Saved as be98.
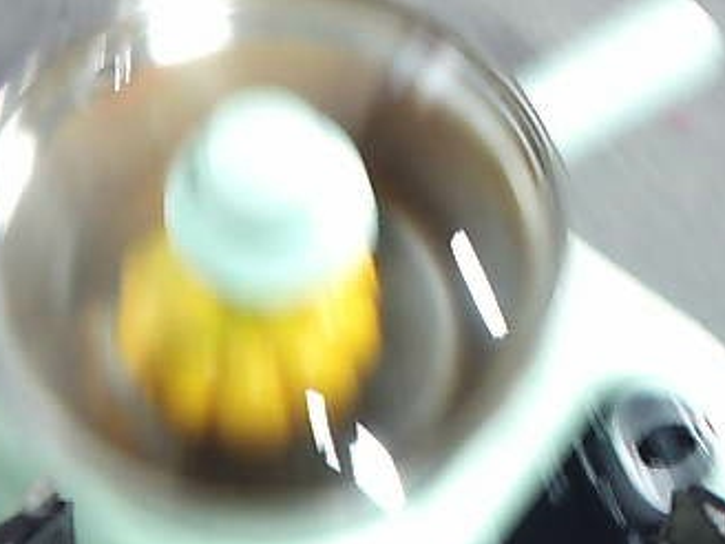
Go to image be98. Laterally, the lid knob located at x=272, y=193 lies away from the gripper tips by 0.9 inches left.
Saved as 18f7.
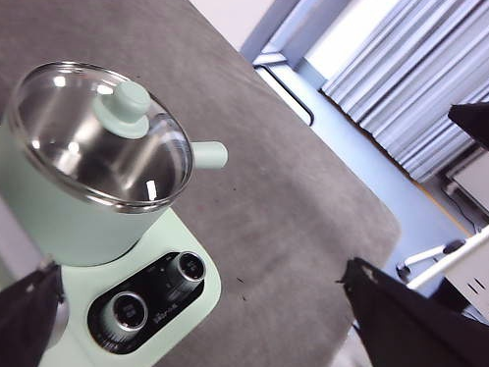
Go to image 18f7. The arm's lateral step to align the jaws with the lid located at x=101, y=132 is 3.2 inches left.
